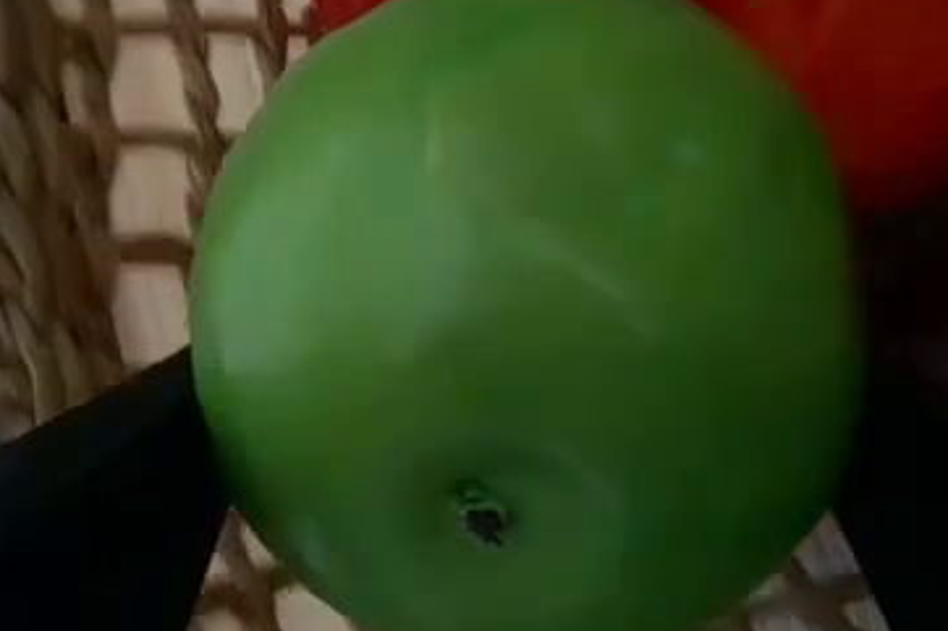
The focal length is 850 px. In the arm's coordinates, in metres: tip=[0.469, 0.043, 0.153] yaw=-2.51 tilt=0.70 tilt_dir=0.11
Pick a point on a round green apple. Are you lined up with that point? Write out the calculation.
Round green apple: at (522, 305)
Going straight down, the gripper lands at: (540, 383)
Offset right in the picture ≈ 0.018 m, after correcting for the viewing angle (in raw pixels, the point is left of the landing spot)
Offset up in the picture ≈ 0.014 m
Picture right, in the arm's axes = (cos(yaw), sin(yaw)) = (cos(-2.51), sin(-2.51)) = (-0.807, -0.590)
Picture up, in the arm's axes = (-sin(yaw), cos(yaw)) = (0.590, -0.807)
Move = offset right × picture right + offset up × picture up = 0.018 × (-0.807, -0.590) + 0.014 × (0.590, -0.807) = (-0.006, -0.022) m
New position = tip + move = (0.469, 0.043) + (-0.006, -0.022) = (0.463, 0.021) m
Distance to move = √((-0.006)² + (-0.022)²) = 0.023 m
Lined up (within 0.02 m)? 0.023 ≥ 0.02, so no
